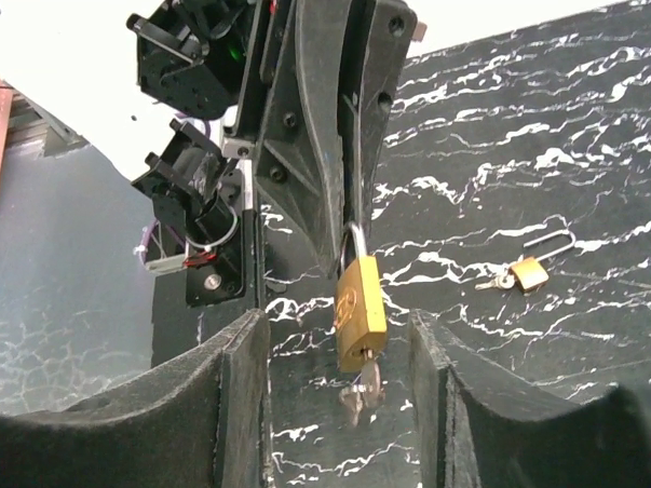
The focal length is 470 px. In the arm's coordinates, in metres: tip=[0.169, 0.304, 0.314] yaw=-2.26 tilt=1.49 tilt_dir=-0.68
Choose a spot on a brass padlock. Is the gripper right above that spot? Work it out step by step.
Brass padlock: pixel (360, 313)
Where the gripper would land: (350, 349)
Gap right in the image: about 0.005 m
Gap up in the image: about 0.009 m
Image right, in the arm's axes = (cos(yaw), sin(yaw)) = (cos(-2.26), sin(-2.26)) = (-0.636, -0.772)
Image up, in the arm's axes = (-sin(yaw), cos(yaw)) = (0.772, -0.636)
Move = gap right * image right + gap up * image up = 0.005 * (-0.636, -0.772) + 0.009 * (0.772, -0.636) = (0.004, -0.010) m
Goal = tip + move = (0.169, 0.304) + (0.004, -0.010) = (0.173, 0.294) m
Length of the move = sqrt(0.004^2 + (-0.010)^2) = 0.011 m
Lined up (within 0.02 m)? 0.011 < 0.02, so yes
